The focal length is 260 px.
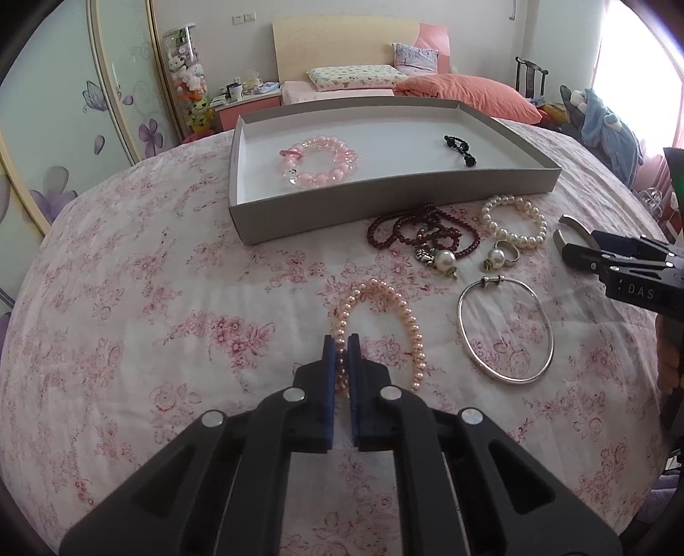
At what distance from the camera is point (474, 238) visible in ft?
0.561

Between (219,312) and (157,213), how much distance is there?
0.488ft

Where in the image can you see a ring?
(508, 252)

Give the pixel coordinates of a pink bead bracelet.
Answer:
(320,164)

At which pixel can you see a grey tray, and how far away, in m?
(384, 201), 0.171 m

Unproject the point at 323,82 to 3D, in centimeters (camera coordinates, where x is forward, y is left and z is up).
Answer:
(131.3, 10.8, 123.4)

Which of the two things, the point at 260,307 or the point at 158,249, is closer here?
the point at 260,307

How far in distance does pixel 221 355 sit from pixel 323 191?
0.109 metres

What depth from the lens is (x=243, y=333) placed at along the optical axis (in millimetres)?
133

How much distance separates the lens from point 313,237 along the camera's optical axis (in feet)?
0.567

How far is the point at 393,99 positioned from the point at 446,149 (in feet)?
0.387

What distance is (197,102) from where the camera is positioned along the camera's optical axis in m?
1.355

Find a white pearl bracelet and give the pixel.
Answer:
[514,220]

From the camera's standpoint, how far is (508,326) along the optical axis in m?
0.129

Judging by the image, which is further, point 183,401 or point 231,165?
point 231,165

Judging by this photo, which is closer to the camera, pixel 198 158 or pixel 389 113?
pixel 198 158

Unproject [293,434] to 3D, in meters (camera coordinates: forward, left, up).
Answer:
(0.062, 0.013, -0.042)

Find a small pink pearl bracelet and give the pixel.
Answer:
(397, 308)

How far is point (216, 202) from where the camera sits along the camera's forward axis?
0.203 metres

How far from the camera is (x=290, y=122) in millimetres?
280

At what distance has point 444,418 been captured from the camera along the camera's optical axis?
0.066m

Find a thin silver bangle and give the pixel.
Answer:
(506, 327)

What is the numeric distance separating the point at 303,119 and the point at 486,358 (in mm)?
315
